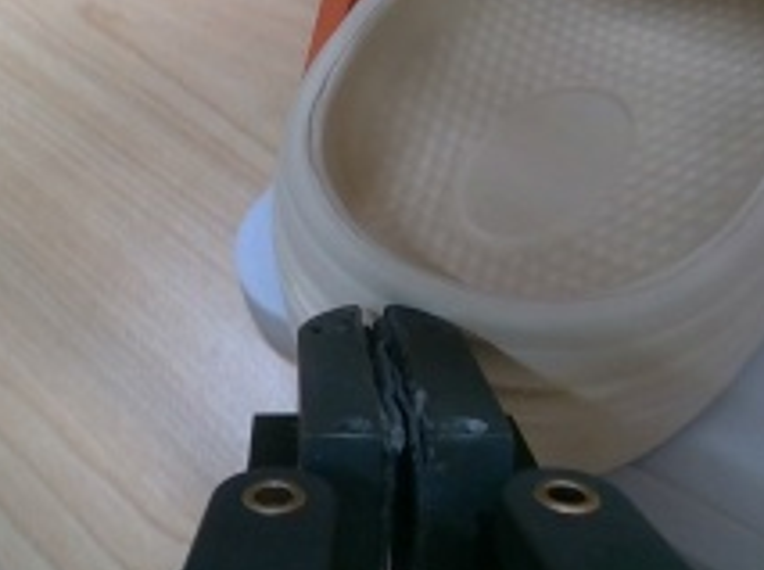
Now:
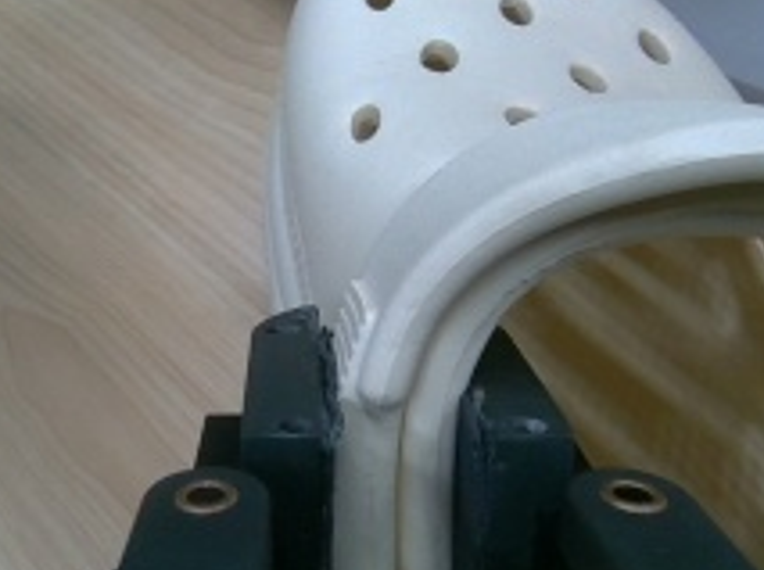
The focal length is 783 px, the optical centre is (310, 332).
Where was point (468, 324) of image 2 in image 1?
moved
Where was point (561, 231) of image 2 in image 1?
moved
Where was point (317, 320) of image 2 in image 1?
moved
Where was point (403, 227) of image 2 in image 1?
moved
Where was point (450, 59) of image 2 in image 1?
out of view
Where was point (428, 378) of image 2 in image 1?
moved
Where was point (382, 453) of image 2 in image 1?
moved
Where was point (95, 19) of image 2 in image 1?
out of view
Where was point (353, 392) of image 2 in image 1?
moved
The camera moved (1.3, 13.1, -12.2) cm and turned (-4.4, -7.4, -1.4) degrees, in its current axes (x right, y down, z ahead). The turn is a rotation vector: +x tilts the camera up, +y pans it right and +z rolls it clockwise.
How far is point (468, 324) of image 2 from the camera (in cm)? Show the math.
Match in image 1: it moved, so can't triangulate
Depth by eye ≈ 8.0 cm
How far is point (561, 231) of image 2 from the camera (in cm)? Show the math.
Match in image 1: it moved, so can't triangulate
Depth by eye ≈ 7.7 cm
